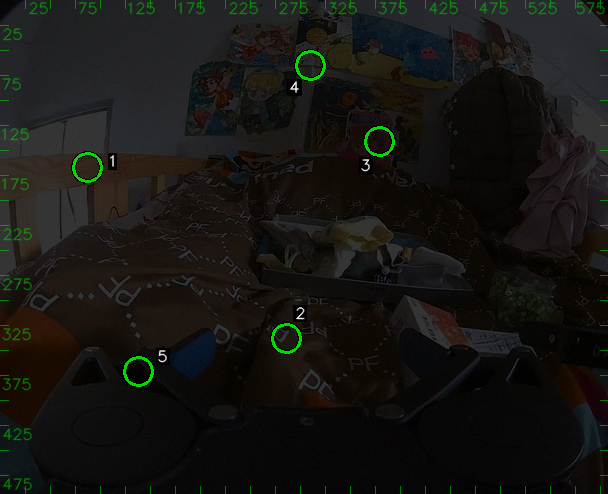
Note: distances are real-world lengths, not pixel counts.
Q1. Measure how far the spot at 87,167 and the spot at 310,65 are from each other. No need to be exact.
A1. 109 centimetres

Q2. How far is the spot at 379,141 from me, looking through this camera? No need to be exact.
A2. 118 centimetres

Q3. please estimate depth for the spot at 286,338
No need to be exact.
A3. 26 centimetres

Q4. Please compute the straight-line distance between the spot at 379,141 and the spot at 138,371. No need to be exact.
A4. 130 centimetres

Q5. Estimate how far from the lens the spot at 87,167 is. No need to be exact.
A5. 37 centimetres

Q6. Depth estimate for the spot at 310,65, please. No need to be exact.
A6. 107 centimetres

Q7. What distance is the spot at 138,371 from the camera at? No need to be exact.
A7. 8 centimetres

